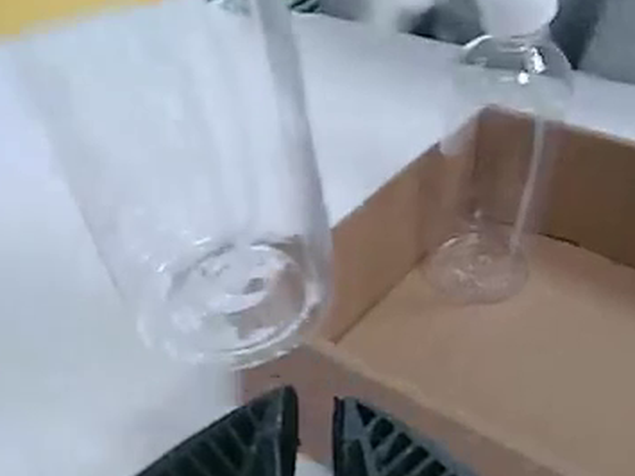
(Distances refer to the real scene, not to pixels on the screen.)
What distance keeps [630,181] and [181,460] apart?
24.9 centimetres

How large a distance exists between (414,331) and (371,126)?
0.160 m

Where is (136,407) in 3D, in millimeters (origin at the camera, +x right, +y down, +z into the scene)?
(-65, 61, 291)

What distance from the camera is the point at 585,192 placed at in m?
0.326

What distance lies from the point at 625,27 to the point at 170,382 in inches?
13.10

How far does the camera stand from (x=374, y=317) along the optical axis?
1.050ft

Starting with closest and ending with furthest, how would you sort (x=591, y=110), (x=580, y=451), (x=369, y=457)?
(x=369, y=457), (x=580, y=451), (x=591, y=110)

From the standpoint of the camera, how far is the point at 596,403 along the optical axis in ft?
0.942

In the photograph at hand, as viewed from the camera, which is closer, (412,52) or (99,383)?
(99,383)

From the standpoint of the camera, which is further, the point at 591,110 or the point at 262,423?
the point at 591,110

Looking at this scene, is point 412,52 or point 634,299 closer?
point 634,299

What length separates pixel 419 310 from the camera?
324 mm

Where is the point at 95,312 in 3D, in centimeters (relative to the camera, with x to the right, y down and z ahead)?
(-8.9, 3.0, 32.7)

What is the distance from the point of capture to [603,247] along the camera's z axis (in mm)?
340

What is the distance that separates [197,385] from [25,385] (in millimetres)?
62

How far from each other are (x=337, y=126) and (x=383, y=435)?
0.331 m

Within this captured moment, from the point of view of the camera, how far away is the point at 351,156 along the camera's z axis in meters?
0.418

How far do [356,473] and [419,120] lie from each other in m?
0.347

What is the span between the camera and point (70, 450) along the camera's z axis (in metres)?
0.278

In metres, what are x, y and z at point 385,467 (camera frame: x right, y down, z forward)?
(0.010, 0.033, 0.113)

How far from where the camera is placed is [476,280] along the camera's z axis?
0.323 metres

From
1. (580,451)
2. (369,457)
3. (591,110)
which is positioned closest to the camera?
(369,457)

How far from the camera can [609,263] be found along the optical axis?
34.2 centimetres
